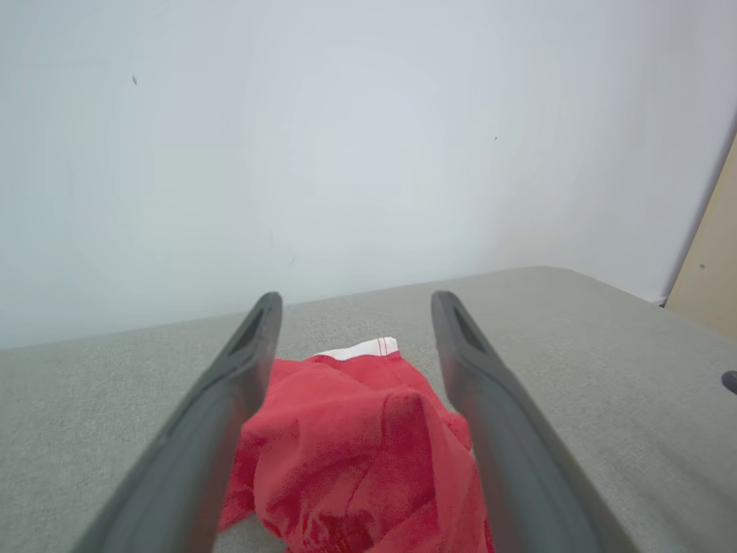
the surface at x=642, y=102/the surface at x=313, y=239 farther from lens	The surface at x=642, y=102.
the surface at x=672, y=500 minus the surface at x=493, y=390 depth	0.170 m.
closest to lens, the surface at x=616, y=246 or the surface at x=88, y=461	The surface at x=88, y=461.
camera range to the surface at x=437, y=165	0.684 m.
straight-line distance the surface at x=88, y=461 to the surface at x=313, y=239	0.451 m.
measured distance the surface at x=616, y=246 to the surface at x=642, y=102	0.362 m.
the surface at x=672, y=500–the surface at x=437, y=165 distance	0.571 m.
